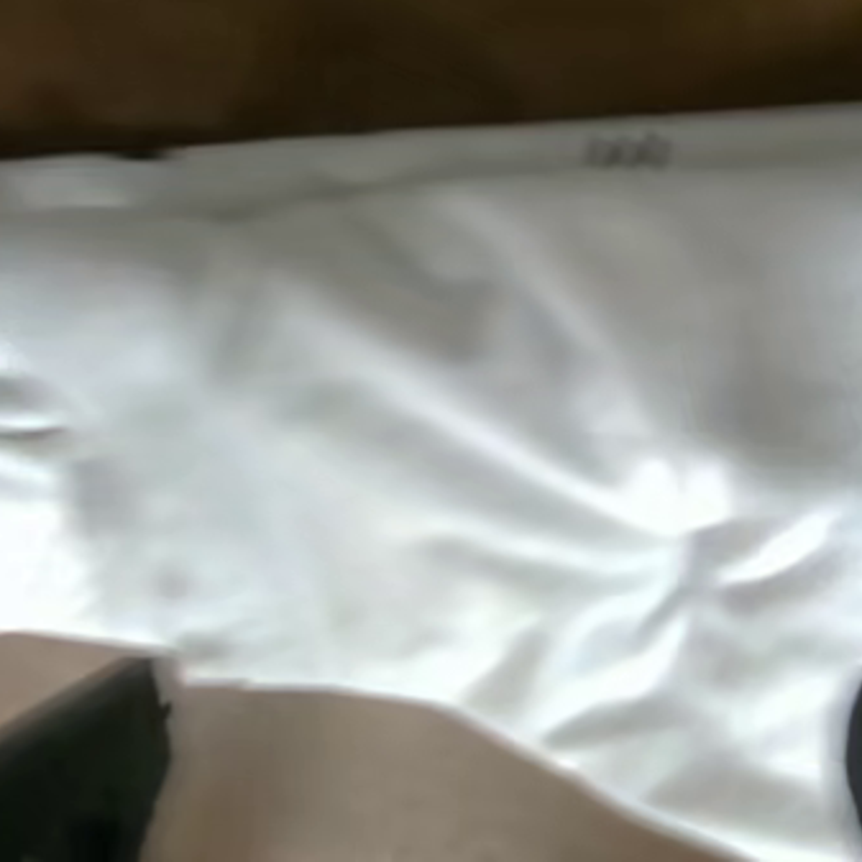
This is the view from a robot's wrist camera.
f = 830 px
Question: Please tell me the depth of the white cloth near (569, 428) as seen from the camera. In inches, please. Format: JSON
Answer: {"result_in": 6.9}

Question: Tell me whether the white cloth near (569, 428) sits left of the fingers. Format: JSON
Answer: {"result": false}

